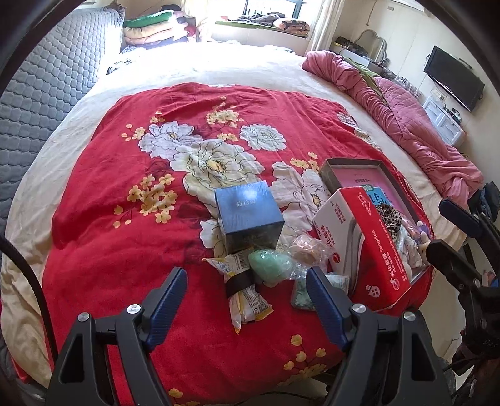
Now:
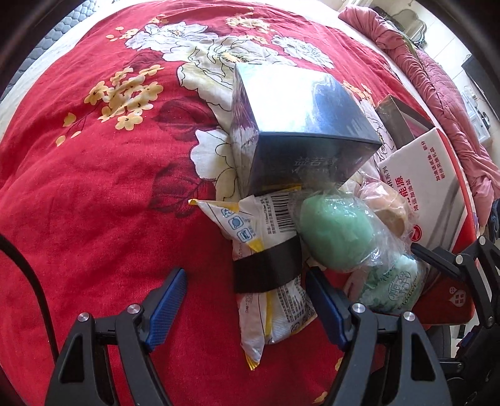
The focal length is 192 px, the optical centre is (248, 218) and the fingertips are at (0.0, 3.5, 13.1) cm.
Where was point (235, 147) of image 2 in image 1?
[220, 231]
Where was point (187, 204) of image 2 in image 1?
[201, 260]
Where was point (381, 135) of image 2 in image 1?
[317, 196]
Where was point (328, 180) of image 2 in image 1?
[264, 242]
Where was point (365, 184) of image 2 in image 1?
[297, 236]
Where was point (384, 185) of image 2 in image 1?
[303, 237]
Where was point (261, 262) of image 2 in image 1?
[234, 280]
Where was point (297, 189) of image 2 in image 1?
[251, 248]
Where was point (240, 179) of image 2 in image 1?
[225, 246]
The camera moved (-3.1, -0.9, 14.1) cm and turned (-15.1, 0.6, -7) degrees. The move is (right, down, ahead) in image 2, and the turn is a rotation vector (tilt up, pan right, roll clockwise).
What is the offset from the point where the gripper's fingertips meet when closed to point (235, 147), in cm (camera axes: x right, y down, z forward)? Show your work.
Match in image 1: (220, 231)
Lens distortion: too large to triangulate
Depth by eye ≈ 12.5 cm
Right of the camera ≈ -0.9 cm
Down from the camera ≈ -4.8 cm
Offset = (right, down, depth) - fingertips = (-0.9, -4.8, 12.5) - (0.0, 3.5, 13.1) = (-0.9, -8.3, -0.6) cm
Between the fingers? no
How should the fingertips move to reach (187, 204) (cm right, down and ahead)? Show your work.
Match in image 1: (201, 260)
Lens distortion: too large to triangulate
Depth by eye ≈ 11.7 cm
Right of the camera = (x - centre x) × depth / focal length = (187 - 248) × 11.7 / 192 = -3.7 cm
Down from the camera = (y - centre y) × depth / focal length = (204 - 218) × 11.7 / 192 = -0.9 cm
Offset = (right, down, depth) - fingertips = (-3.7, -0.9, 11.7) - (0.0, 3.5, 13.1) = (-3.7, -4.4, -1.4) cm
Between the fingers? no
